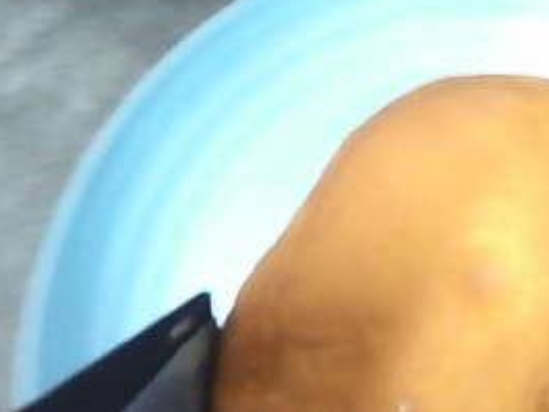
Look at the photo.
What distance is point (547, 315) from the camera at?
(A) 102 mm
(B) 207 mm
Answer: (A) 102 mm
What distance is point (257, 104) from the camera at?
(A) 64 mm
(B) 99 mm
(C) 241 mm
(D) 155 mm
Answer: (C) 241 mm
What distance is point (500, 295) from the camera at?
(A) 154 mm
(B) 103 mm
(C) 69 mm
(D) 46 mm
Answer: (B) 103 mm
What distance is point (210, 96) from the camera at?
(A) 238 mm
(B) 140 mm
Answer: (A) 238 mm
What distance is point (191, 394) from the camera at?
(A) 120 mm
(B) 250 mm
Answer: (A) 120 mm
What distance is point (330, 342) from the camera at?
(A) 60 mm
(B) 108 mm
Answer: (B) 108 mm
